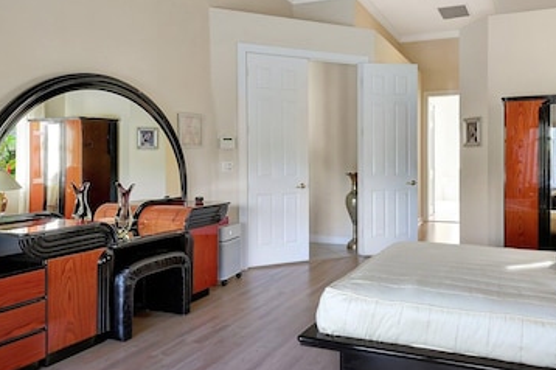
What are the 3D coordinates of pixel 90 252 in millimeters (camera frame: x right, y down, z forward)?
(-1226, 441, 3394)

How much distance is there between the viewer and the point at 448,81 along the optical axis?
7416 mm

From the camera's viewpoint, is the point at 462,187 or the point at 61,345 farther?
the point at 462,187

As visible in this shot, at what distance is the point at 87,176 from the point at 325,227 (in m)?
3.74

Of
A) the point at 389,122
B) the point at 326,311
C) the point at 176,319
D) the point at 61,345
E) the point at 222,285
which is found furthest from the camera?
the point at 389,122

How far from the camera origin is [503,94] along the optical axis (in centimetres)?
440

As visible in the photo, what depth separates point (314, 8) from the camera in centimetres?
598

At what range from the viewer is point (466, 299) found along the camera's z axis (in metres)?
2.18

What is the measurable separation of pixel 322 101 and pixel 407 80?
1413 mm

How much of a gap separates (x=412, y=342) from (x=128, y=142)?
2.87m

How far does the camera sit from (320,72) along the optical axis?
6.50 metres

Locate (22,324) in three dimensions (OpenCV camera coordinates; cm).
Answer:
(-143, 79, 300)

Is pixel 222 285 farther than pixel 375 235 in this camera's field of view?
No

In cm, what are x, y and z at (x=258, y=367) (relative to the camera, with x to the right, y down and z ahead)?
(-9, 112, 297)

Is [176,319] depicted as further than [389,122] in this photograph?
No

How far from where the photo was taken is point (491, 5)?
19.5ft

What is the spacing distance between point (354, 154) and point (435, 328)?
4.45 metres

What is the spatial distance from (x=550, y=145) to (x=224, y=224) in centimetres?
329

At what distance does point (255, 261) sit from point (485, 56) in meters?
3.42

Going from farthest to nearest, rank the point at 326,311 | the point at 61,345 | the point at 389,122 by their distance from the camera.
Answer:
the point at 389,122, the point at 61,345, the point at 326,311

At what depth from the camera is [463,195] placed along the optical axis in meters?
4.96

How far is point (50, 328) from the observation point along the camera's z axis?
124 inches

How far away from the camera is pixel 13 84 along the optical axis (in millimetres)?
3291
